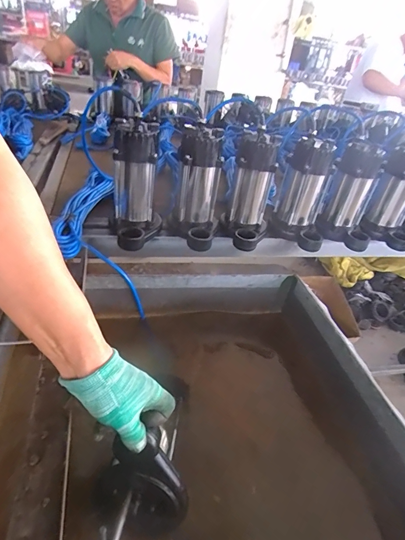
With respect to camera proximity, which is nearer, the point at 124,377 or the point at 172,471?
the point at 124,377

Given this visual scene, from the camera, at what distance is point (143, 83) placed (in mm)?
1574

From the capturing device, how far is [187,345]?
74.0cm

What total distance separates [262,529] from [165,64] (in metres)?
1.734

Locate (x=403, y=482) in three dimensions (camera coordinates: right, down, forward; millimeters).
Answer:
(269, 284, 456)

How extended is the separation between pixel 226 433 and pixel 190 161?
1.676 feet

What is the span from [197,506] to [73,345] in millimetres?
326

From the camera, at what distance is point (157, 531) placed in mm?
471

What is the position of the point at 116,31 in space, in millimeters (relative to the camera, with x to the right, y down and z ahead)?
(-383, -1060, 1516)

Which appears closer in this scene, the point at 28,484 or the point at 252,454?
the point at 28,484

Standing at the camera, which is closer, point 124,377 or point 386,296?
point 124,377

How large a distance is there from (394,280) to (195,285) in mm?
1787

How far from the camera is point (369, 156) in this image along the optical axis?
2.622 ft

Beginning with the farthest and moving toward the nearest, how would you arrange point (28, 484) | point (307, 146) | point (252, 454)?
point (307, 146) > point (252, 454) > point (28, 484)

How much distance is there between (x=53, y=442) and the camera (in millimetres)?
379

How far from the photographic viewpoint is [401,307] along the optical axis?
6.306 ft

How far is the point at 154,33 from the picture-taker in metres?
1.551

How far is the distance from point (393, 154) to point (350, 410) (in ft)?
2.147

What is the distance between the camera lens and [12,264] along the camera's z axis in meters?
0.335

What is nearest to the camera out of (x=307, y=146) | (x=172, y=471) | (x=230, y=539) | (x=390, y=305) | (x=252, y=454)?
(x=172, y=471)

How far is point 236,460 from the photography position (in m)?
0.534

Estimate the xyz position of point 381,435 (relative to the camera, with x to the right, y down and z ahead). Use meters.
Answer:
(0.262, 0.243, 0.501)

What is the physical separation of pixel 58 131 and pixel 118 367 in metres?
1.235
